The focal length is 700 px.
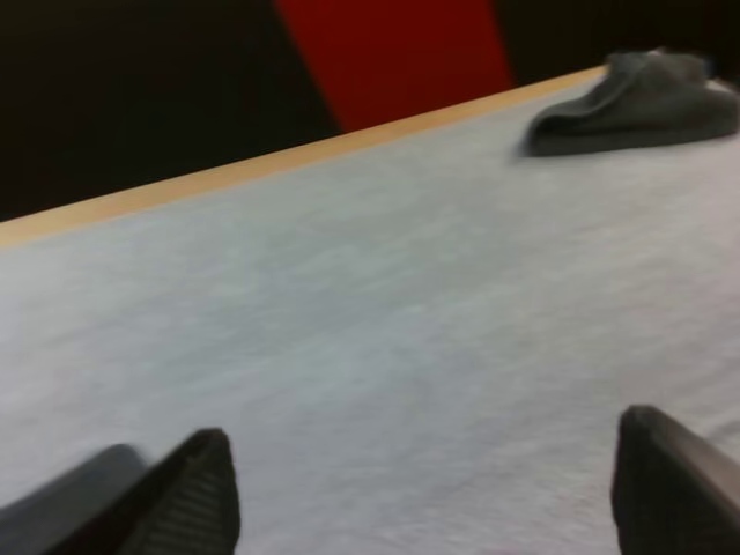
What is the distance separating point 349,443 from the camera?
460 millimetres

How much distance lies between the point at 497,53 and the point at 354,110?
0.913ft

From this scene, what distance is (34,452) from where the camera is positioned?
1.555 ft

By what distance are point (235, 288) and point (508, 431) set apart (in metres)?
0.252

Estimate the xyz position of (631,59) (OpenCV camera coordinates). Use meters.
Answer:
(0.233, -0.218, 0.670)

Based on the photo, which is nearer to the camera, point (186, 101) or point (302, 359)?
point (302, 359)

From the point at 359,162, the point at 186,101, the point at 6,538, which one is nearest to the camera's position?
the point at 6,538

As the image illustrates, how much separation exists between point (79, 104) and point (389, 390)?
64.9 centimetres

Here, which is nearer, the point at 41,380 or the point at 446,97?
the point at 41,380

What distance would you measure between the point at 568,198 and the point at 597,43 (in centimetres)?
80.6

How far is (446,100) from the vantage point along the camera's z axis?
4.075 ft

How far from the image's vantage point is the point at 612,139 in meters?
0.674

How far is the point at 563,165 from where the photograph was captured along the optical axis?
0.653 meters

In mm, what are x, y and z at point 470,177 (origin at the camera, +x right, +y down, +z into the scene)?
(79, -105, 654)

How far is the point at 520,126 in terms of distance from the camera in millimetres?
706

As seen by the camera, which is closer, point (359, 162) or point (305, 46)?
point (359, 162)

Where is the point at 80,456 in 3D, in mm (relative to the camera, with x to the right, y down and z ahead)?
(-202, 110, 469)

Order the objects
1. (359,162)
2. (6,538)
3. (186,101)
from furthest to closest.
(186,101)
(359,162)
(6,538)

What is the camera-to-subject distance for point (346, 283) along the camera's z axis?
22.35 inches

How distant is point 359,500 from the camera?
43.2 centimetres

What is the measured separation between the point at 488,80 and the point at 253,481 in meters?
0.985

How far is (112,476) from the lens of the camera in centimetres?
41.7

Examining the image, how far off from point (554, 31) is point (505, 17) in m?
0.111
